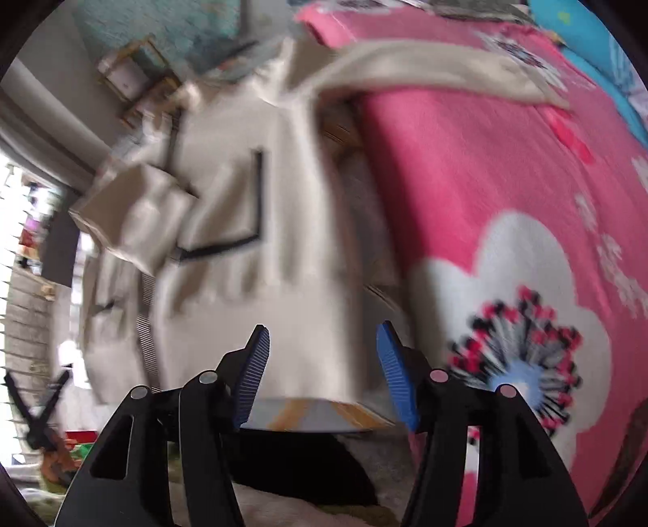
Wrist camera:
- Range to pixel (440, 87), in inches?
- ~9.0 inches
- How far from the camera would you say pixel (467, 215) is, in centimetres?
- ~18.9 centimetres
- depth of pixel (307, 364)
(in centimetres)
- ~18.6 centimetres
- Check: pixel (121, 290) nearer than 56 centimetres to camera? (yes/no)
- yes
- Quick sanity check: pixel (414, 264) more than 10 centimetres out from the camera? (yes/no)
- yes
